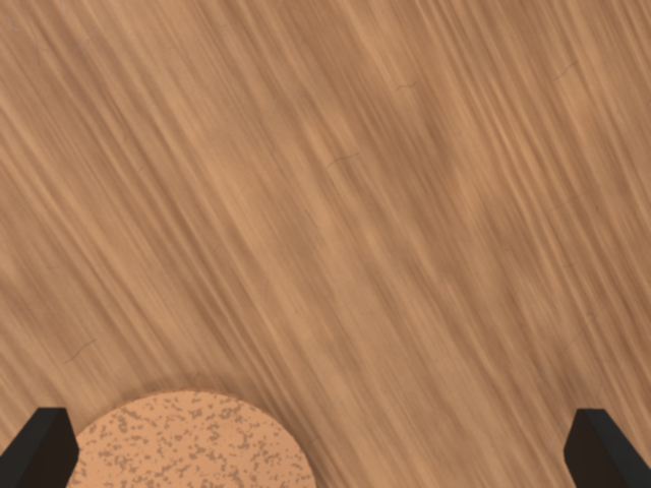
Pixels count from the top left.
1. How much should the hand move in the plane normal to the approach direction to point right at point <390, 94>?
(1) right by 25 millimetres, then up by 31 millimetres (2) right by 25 millimetres, then down by 31 millimetres (3) left by 25 millimetres, then down by 31 millimetres (4) left by 25 millimetres, then up by 31 millimetres
1
2. Aligning with point <9, 170>. Lateral correction? Vertical correction?
(1) right by 104 millimetres, then up by 16 millimetres (2) left by 104 millimetres, then up by 16 millimetres
2
3. Is the gap between the fingertips and point <371, 406> smaller than 80 millimetres?
(1) No (2) Yes
1
4. Is the gripper going to be short of point <390, 94> even after moving 320 millimetres in the direction it points?
(1) No (2) Yes
1
